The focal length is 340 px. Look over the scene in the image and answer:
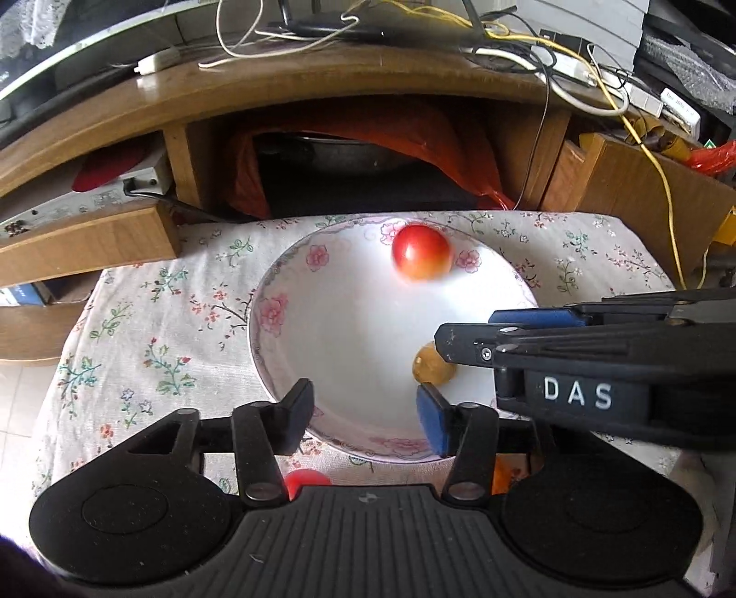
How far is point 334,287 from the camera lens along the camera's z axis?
24.4 cm

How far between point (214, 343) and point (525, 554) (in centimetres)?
22.1

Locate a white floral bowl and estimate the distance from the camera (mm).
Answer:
(285, 331), 210 mm

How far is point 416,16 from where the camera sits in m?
0.340

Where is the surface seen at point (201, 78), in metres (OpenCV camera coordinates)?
(-0.140, -0.196, 0.217)

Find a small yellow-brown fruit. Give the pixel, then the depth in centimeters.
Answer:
[430, 366], 19.5 centimeters

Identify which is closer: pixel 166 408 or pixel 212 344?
pixel 166 408

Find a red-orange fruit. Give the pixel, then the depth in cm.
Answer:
(421, 252), 23.3 cm

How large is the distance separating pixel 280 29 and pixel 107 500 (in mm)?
509

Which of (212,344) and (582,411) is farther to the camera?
(212,344)

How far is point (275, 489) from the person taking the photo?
2.41 inches

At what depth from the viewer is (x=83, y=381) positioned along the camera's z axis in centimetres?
18.3

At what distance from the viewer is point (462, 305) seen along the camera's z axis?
0.240 metres

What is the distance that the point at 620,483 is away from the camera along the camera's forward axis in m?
0.052

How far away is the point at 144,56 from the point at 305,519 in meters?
0.626

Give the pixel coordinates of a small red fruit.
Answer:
[306,481]

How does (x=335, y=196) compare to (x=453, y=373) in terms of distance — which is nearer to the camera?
(x=453, y=373)

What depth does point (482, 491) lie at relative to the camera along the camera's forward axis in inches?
2.37

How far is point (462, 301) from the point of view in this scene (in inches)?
9.53

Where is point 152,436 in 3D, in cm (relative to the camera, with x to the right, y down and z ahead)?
(-5.8, 3.4, 7.5)

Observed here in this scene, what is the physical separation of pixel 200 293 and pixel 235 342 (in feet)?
0.194
